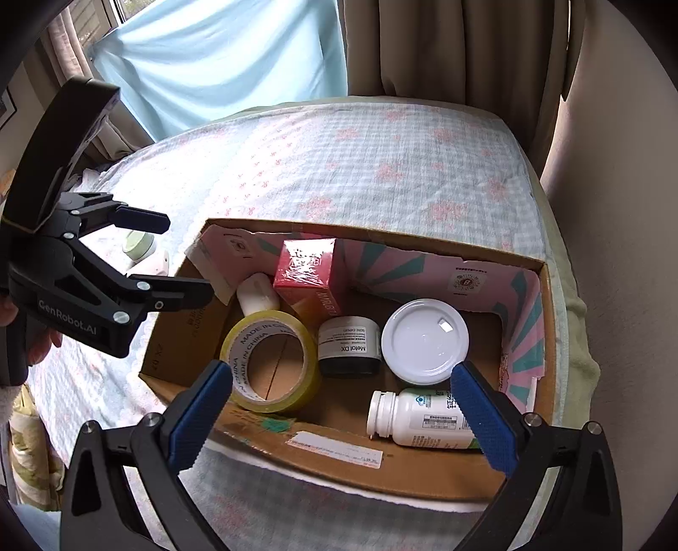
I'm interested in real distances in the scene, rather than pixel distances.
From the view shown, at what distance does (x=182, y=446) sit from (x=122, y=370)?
1.242 feet

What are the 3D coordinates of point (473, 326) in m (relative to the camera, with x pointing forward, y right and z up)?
(0.233, 0.132, -0.036)

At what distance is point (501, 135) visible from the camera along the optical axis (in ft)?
1.23

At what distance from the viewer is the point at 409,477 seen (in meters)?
0.12

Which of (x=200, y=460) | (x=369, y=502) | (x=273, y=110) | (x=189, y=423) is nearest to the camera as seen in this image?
(x=189, y=423)

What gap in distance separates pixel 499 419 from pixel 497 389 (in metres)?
0.17

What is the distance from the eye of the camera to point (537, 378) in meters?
0.13

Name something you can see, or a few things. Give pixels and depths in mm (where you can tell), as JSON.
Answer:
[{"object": "tape roll", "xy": [271, 360], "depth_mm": 261}, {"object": "window", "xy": [98, 13]}, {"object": "bed", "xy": [381, 169], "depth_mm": 364}]

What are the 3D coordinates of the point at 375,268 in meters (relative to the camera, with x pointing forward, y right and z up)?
(0.222, 0.030, 0.018)

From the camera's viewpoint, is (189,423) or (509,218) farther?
(509,218)

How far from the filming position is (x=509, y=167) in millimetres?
332

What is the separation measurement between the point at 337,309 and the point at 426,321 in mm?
72

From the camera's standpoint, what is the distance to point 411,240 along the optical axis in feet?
0.60

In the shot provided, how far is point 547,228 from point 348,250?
1.011ft

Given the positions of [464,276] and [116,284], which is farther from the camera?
[464,276]

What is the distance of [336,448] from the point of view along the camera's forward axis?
0.525 feet

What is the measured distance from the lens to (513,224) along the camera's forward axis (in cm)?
28.5

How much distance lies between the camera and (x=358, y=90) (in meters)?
0.56
